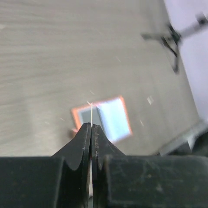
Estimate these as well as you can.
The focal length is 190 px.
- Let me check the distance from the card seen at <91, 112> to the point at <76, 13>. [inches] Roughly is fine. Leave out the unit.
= 10
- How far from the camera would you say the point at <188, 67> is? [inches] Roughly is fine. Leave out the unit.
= 32
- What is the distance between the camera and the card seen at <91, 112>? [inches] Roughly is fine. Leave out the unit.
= 17
